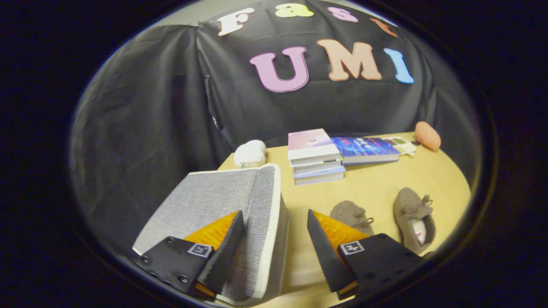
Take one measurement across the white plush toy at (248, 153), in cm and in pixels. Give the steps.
Physical span ~ 12.6 cm
Opposite edges: (234, 155), (265, 152)
Span in the image = sqrt((265 - 234)**2 + (155 - 152)**2) = 31 px
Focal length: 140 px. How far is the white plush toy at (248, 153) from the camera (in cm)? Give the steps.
Distance from the camera = focal length * physical span / span in the image = 140 * 12.6 / 31 = 56.9 cm
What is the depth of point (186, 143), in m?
0.604
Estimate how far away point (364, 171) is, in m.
0.433
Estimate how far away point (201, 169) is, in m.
0.691
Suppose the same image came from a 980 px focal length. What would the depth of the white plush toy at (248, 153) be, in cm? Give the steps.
Distance from the camera = focal length * physical span / span in the image = 980 * 12.6 / 31 = 398.3 cm
